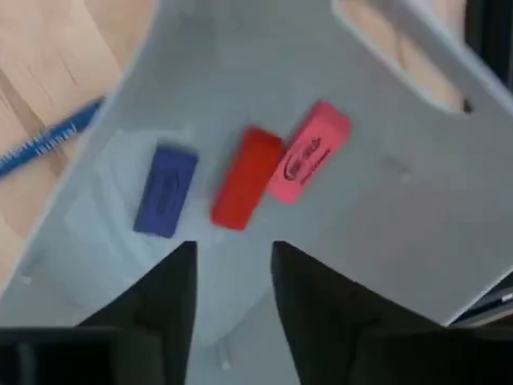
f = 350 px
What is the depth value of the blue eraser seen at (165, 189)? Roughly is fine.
17 cm
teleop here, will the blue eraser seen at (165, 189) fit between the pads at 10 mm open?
no
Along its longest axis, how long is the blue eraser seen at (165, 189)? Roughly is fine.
5 cm
